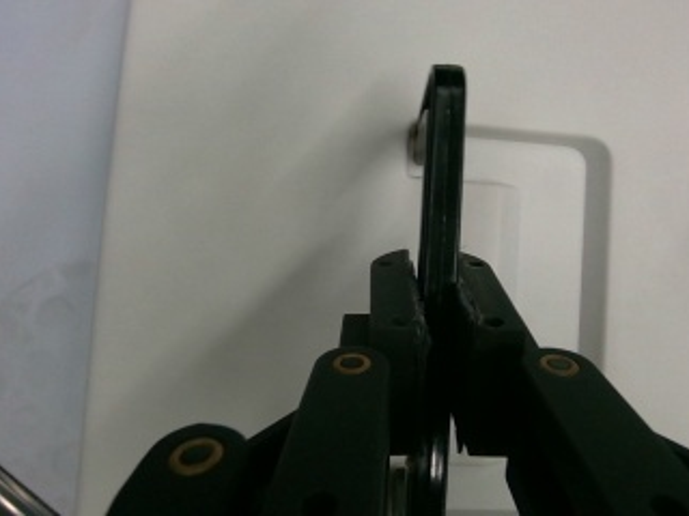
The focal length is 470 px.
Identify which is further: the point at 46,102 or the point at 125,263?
the point at 46,102

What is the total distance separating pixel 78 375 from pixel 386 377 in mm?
130

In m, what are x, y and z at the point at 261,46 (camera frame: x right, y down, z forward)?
(-0.023, -0.060, 0.133)

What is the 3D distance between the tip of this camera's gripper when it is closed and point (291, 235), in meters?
0.041

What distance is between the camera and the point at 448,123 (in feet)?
0.277

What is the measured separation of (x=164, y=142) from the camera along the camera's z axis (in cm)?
13.3

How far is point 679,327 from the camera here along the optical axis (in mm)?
127

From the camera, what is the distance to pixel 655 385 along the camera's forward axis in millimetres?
127

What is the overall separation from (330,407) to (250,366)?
0.072 metres

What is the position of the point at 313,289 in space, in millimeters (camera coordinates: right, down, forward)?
(-8, 9, 130)

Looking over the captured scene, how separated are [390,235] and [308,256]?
0.077 ft

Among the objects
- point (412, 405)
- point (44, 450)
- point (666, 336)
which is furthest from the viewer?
point (44, 450)

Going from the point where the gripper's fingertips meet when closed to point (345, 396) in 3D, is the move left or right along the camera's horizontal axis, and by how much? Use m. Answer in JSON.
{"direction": "left", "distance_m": 0.019}

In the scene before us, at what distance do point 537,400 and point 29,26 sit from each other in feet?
0.621

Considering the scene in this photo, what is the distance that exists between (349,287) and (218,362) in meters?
0.041

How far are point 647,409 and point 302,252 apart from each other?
108 millimetres

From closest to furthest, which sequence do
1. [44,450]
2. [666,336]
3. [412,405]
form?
[412,405], [666,336], [44,450]

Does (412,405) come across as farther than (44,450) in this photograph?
No

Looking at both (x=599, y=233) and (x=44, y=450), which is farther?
(x=44, y=450)

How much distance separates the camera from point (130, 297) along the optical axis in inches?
5.16

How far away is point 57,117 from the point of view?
0.161 m

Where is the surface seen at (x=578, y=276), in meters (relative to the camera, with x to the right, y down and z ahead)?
(0.068, 0.005, 0.131)

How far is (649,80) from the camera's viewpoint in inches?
5.14

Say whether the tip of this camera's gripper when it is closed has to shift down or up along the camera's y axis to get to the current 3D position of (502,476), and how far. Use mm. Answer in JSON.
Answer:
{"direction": "down", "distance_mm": 52}

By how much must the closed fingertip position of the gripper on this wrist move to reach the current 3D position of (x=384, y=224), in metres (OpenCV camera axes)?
(-0.008, -0.017, 0.018)

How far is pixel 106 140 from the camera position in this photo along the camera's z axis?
6.30 inches

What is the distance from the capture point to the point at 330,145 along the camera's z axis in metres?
0.132
